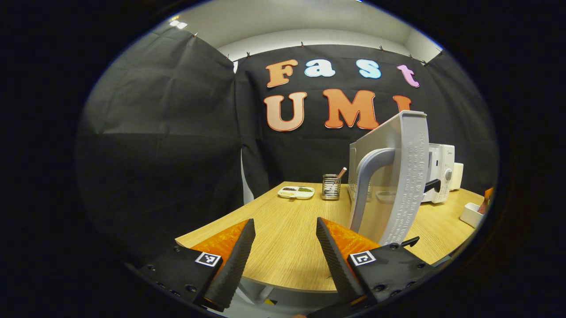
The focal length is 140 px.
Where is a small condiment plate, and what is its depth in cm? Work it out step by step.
Location: (285, 193)
Edges: (278, 191), (313, 193)
Size in pixels = √((313 - 278)² + (193 - 191)²) = 35 px
Real size ≈ 16.2 cm
Distance from the camera = focal length × real size / size in pixels = 140 × 16.2 / 35 = 64.8 cm
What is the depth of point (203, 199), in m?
0.717
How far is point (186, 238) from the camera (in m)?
0.221
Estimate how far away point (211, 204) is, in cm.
77.1
